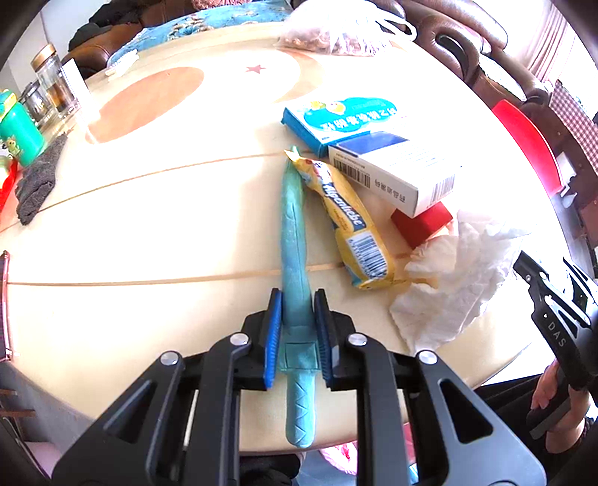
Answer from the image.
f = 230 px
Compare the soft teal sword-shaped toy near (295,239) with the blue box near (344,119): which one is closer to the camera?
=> the soft teal sword-shaped toy
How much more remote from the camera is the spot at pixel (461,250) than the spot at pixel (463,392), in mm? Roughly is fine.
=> 47 mm
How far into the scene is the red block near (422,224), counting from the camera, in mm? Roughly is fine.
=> 132 mm
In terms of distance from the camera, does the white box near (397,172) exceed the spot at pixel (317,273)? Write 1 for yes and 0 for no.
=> 0
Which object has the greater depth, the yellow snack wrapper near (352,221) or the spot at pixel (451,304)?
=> the yellow snack wrapper near (352,221)
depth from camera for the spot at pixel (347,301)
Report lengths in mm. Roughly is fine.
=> 137 mm
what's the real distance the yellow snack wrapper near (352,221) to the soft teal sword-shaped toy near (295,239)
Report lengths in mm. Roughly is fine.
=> 34 mm
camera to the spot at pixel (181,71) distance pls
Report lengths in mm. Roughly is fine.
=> 260 mm
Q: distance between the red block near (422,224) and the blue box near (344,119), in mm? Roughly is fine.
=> 110 mm
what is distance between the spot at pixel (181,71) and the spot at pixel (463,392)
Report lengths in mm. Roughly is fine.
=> 453 mm
